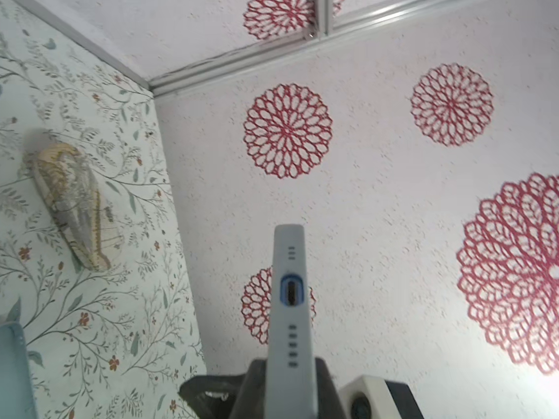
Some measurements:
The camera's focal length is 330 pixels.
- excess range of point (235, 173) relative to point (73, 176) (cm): 37
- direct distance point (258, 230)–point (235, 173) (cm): 13
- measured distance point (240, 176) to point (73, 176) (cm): 40
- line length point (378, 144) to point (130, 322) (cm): 56
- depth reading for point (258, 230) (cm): 76
